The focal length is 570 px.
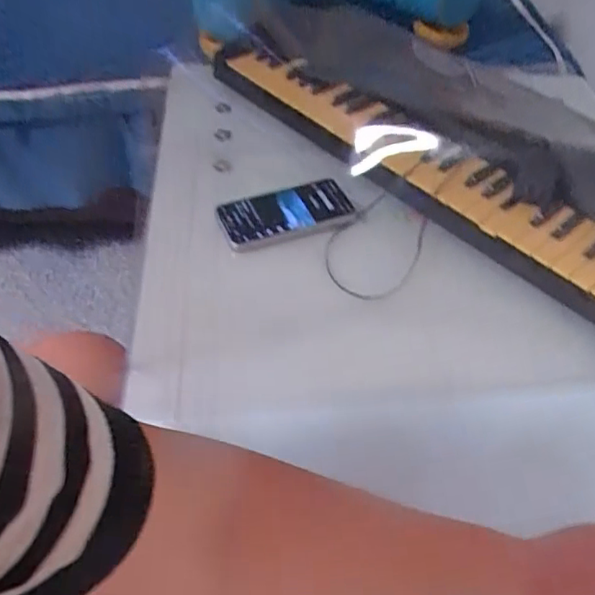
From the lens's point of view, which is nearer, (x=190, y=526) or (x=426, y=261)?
(x=190, y=526)

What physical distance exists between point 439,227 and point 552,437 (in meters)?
0.27

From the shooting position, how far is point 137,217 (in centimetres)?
113.2

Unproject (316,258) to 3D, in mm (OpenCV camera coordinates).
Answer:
(22, -45, 660)

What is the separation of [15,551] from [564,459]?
20.16 inches

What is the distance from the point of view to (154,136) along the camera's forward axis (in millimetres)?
900

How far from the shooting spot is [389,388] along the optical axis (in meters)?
0.55

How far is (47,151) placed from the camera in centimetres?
102.3

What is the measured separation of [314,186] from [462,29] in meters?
0.59

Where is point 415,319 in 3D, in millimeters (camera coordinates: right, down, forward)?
(124, 23, 600)

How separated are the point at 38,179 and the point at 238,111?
0.46 meters

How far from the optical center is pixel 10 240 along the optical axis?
3.799 ft

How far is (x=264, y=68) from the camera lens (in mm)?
755

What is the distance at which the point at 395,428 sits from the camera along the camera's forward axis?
570 millimetres

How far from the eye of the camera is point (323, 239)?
68.5cm

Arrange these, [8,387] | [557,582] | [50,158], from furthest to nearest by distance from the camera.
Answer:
[50,158], [557,582], [8,387]

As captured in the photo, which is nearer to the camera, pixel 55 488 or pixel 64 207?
pixel 55 488

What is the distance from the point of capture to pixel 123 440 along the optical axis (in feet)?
0.93

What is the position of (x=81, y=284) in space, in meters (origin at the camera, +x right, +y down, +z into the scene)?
(-0.458, -0.028, 1.218)

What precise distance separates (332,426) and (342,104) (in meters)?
0.46

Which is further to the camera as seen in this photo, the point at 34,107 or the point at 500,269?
the point at 34,107

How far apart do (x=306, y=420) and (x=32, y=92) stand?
0.69 metres

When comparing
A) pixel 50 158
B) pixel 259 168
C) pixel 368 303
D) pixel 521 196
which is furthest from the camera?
pixel 50 158
